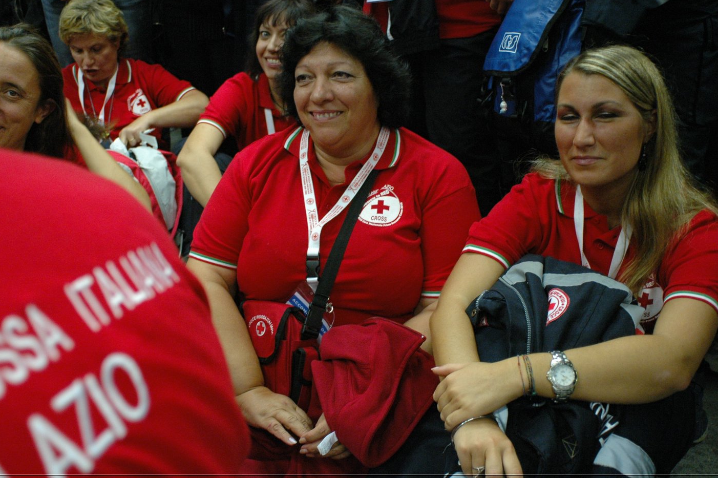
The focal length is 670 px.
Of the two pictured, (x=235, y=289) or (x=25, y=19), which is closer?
(x=235, y=289)

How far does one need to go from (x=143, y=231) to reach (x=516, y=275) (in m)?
1.28

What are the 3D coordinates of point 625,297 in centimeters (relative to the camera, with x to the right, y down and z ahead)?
(66, 14, 169)

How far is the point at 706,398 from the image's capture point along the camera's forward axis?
2687 mm

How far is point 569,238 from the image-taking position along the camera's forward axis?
201cm

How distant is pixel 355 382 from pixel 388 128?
40.6 inches

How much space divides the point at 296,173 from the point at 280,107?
3.08 feet

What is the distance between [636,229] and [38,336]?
1.70 meters

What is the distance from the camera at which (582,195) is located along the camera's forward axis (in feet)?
6.64

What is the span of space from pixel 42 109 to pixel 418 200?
1.57 m

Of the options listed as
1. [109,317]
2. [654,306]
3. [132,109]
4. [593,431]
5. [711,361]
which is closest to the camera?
[109,317]

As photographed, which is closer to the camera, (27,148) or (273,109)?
(27,148)

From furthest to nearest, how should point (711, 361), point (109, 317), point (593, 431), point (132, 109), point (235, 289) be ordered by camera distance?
point (132, 109) > point (711, 361) > point (235, 289) > point (593, 431) > point (109, 317)

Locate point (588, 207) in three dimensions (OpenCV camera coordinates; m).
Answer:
(0.68, -0.10, 2.02)

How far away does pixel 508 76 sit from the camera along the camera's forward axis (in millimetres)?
2550

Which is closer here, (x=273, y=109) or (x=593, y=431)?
(x=593, y=431)

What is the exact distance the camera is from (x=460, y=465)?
1599mm

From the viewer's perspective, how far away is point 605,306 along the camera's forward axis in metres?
1.66

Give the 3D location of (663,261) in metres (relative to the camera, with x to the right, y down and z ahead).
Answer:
(0.84, 0.06, 1.86)

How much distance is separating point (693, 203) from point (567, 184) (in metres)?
0.35

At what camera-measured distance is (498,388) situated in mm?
1602

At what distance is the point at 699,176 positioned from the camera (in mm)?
2486

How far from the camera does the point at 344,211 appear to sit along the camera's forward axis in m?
2.16
